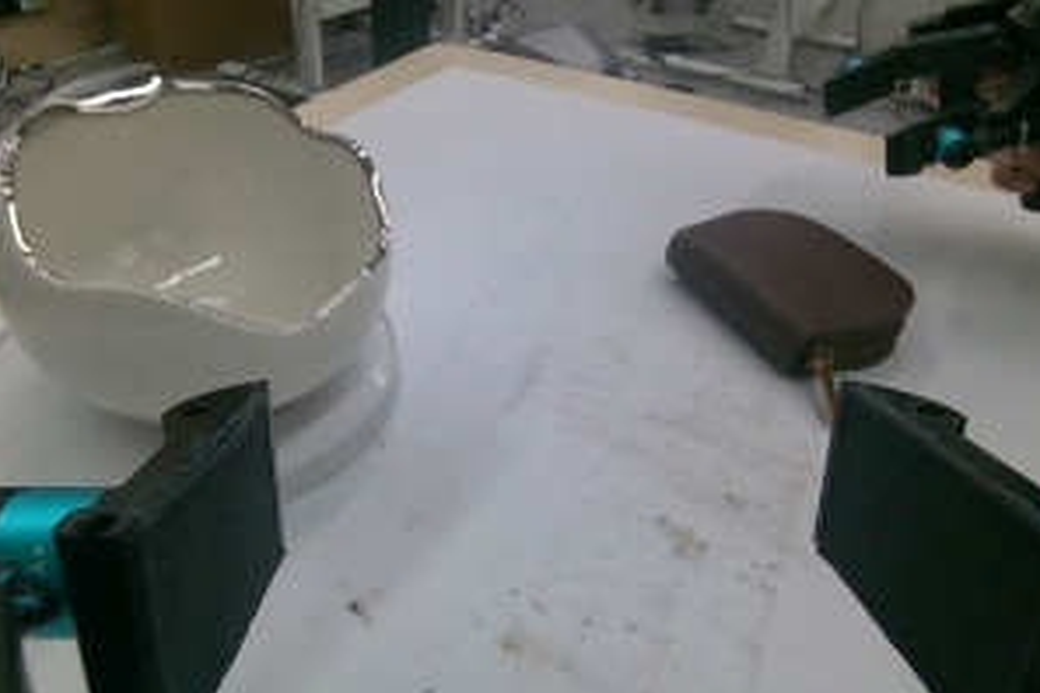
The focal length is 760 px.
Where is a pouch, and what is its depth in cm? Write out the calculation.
Pixel: (789, 285)
Endpoints: (712, 221), (884, 359)
Size in pixels = √((884 - 712)² + (359 - 221)²) = 221 px
True size ≈ 10.9 cm
Distance = focal length · true size / size in pixels = 760 · 10.9 / 221 = 37.5 cm
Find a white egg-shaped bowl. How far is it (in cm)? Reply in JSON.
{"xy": [187, 225], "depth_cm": 31.0}
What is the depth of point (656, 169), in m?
0.51
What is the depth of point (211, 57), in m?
2.36
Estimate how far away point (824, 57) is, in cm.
272.9
